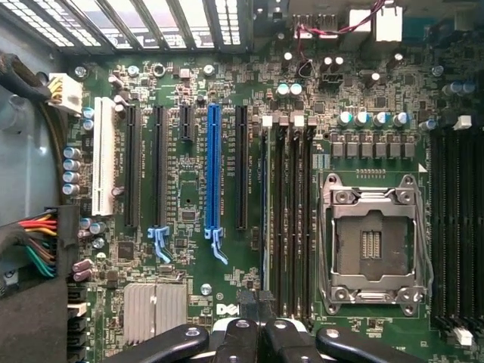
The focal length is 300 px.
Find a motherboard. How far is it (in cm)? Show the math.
Location: (172, 192)
Edges: (72, 201), (435, 201)
Size in the image = 435 − 72 = 363 px
Real size ≈ 27.5 cm
Depth = focal length × real size / size in the image = 300 × 27.5 / 363 = 22.7 cm
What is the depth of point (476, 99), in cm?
22.0
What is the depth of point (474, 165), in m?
0.216
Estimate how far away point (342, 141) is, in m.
0.222
